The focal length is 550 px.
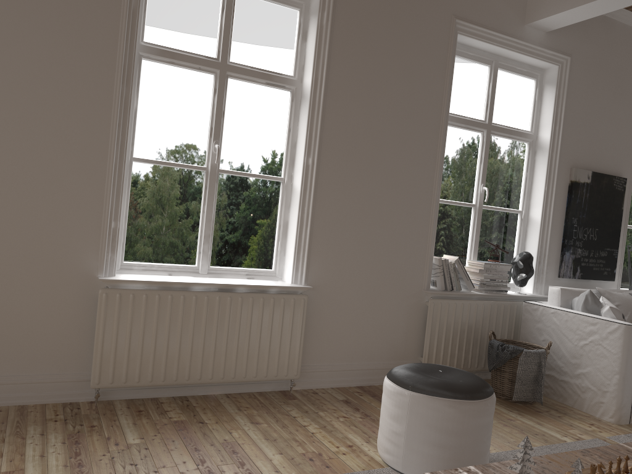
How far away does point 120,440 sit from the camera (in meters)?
2.48

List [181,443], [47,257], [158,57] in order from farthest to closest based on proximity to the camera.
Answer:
1. [158,57]
2. [47,257]
3. [181,443]

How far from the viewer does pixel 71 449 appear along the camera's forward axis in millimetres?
2344

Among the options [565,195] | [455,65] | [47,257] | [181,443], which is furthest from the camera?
[565,195]

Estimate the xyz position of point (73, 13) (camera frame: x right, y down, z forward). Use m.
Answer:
(-1.23, -1.13, 2.77)

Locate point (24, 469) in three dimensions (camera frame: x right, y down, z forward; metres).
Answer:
(-1.16, 0.92, 2.18)

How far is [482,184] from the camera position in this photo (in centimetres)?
431

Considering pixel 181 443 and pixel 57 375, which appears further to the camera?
pixel 57 375

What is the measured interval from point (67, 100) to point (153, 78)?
55 centimetres

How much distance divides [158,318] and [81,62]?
139 centimetres

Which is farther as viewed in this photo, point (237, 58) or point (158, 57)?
point (237, 58)

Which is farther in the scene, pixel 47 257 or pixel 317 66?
pixel 317 66

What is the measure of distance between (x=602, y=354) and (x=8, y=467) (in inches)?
133

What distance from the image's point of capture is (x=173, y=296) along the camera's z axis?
9.92 feet

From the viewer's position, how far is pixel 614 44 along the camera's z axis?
15.2ft

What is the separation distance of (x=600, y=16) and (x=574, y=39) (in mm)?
375

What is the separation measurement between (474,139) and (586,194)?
1119mm

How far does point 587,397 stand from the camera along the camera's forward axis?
3607 mm

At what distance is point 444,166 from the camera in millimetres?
4173

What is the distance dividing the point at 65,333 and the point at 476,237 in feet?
9.86

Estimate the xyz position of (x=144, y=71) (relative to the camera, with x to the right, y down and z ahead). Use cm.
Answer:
(-99, -95, 314)

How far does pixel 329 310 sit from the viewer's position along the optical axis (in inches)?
141

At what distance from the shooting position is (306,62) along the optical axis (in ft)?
11.5
